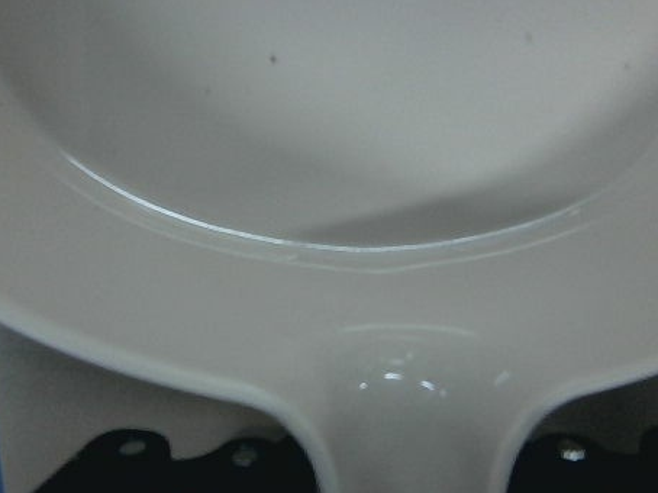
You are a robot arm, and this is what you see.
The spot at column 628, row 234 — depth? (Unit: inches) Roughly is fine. Close to 6 in.
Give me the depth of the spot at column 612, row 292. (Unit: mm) Maybe 149 mm.
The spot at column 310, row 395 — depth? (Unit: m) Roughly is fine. Somewhere near 0.13 m.
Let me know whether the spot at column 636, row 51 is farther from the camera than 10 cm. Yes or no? yes
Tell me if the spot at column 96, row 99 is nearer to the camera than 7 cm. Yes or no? no
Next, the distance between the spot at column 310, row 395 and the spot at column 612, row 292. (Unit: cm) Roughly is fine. My estimate is 7 cm.
